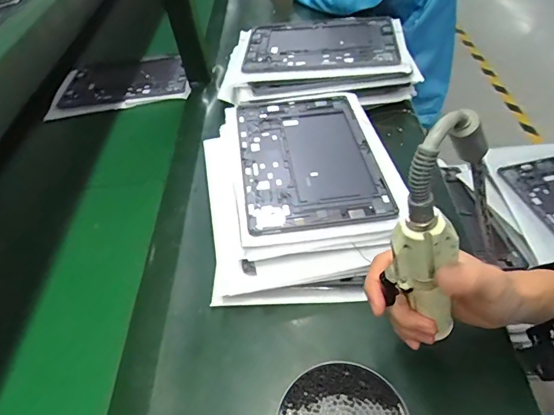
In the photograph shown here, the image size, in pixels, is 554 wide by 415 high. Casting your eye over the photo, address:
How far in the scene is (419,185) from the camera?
0.853ft

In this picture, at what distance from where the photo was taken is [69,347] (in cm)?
50.9

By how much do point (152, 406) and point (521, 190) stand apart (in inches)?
26.80

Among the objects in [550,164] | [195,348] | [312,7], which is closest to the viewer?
[195,348]

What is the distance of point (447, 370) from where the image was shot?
0.408 meters

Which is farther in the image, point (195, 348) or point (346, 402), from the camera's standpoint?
point (195, 348)

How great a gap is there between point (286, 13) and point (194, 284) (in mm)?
765

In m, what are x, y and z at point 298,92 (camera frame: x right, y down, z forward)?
(0.033, -0.175, 0.651)

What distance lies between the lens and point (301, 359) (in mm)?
426

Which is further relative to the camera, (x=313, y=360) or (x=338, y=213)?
(x=338, y=213)

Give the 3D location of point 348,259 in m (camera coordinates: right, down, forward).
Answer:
(0.078, 0.056, 0.464)

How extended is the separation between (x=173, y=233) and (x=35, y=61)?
703mm

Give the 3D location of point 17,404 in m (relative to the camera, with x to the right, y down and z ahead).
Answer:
(-0.282, 0.214, 0.466)

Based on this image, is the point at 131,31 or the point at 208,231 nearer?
the point at 208,231

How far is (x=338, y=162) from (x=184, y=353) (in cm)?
28.8

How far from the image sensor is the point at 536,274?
36.8cm

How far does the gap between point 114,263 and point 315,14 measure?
0.721 m

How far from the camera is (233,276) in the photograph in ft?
1.537

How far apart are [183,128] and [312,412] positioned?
1.603 ft

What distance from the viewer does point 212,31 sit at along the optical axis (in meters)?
0.963

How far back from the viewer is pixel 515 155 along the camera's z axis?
0.807 m

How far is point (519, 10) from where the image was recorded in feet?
5.338

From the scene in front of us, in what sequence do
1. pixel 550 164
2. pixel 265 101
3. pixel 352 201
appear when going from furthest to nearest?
pixel 550 164
pixel 265 101
pixel 352 201
